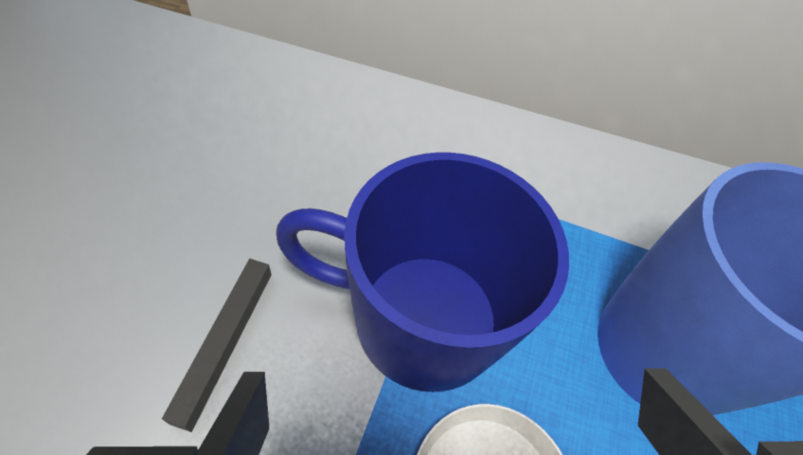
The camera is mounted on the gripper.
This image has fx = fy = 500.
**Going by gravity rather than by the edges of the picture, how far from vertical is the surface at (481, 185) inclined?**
3°

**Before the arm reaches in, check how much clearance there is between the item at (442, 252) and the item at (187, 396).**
2.2cm

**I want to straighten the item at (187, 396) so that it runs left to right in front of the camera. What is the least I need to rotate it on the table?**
74°

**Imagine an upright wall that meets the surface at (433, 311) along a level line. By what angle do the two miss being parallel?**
90°

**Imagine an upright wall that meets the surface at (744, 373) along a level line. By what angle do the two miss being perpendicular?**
88°

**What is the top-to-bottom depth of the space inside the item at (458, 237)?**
8.2cm

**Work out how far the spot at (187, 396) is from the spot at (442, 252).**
15.0cm

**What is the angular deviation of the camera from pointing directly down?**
34°

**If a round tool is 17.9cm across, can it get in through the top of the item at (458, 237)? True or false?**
false

